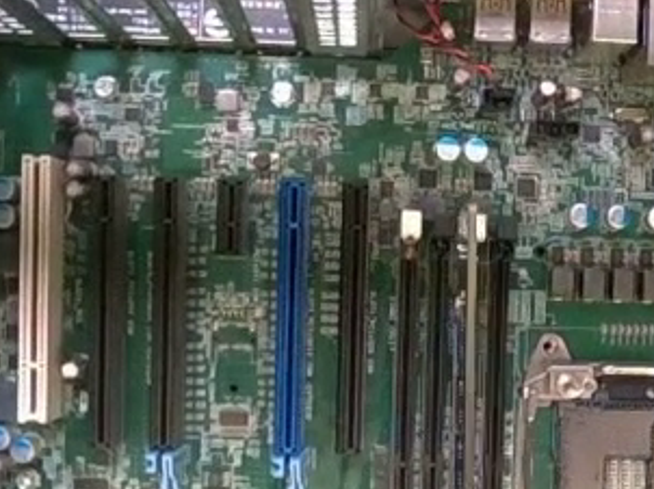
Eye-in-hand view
Estimate how far from the lens the point at [102, 120] is.
29.6 cm

How far is the point at [180, 474] from the point at [102, 120]?
12.2 cm

Does the gap between the lens and the point at [364, 451] exceed 20 cm?
Yes

What's the distance from my viewpoint to the point at [180, 474]?
28.8 cm

How far is the point at [652, 345] from me, looking through this camera?
28.4 cm

Where along the depth axis is the point at [161, 414], counting from the camera?
28.2 cm

